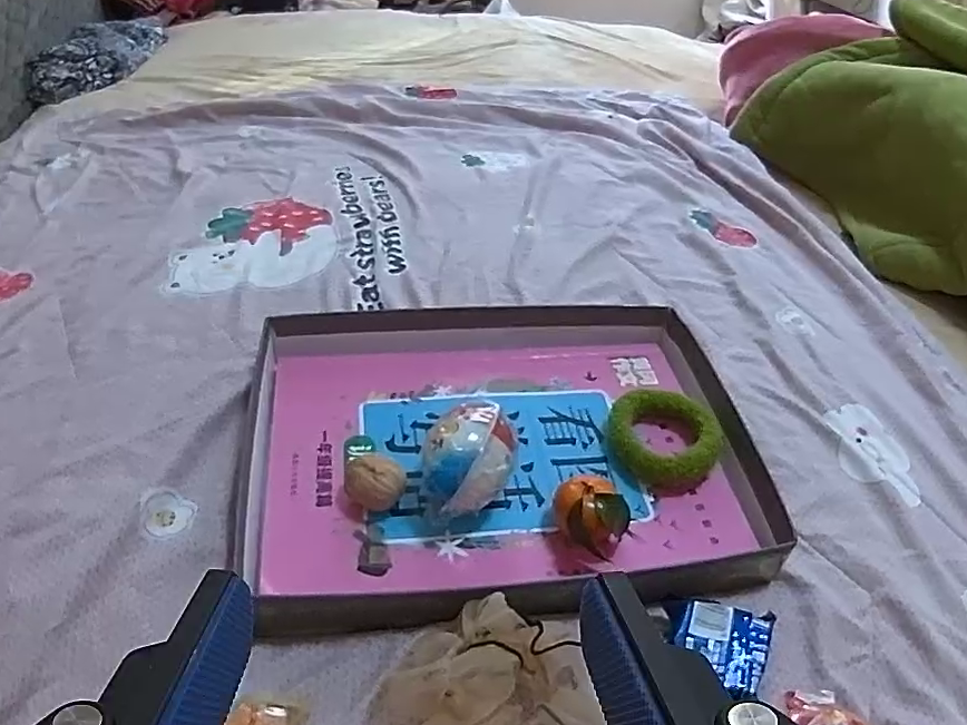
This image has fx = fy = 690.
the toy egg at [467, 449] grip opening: 5 centimetres.
